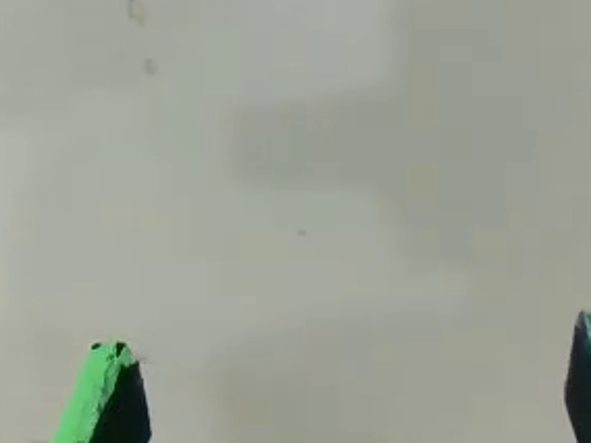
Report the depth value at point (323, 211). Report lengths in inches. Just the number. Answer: 11.6
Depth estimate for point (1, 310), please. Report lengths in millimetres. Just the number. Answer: 338
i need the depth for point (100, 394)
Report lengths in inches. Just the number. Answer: 4.6
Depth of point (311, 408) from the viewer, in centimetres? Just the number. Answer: 33.3
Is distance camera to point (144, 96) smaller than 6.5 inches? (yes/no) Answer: no
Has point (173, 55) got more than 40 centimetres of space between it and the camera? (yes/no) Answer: no
